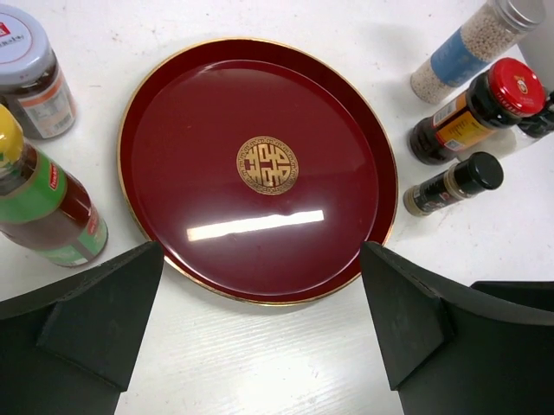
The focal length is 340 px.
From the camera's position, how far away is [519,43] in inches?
24.67

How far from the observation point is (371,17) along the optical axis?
1.654 ft

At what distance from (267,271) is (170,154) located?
15.5cm

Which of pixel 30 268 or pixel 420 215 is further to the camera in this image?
pixel 420 215

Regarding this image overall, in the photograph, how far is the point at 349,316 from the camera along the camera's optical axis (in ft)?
1.15

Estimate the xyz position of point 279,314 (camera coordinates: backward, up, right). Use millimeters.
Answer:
(-331, -100, 8)

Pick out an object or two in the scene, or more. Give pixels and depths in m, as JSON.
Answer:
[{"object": "yellow-capped green-label bottle", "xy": [43, 207], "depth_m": 0.175}, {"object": "jar", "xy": [30, 73], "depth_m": 0.240}, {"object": "tray", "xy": [190, 112], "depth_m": 0.364}]

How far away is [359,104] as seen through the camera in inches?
16.38

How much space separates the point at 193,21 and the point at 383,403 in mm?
476

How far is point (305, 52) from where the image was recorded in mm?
406

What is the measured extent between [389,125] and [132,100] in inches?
12.53

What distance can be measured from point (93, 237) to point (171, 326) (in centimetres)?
10.6

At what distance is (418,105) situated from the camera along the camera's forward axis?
477mm

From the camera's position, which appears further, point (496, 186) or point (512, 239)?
point (512, 239)

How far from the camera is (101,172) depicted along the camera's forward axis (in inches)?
12.63

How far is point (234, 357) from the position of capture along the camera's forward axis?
0.31 metres

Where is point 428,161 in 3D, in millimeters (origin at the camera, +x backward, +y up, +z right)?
(-439, 67, 207)

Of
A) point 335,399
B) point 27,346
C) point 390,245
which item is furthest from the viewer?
point 390,245
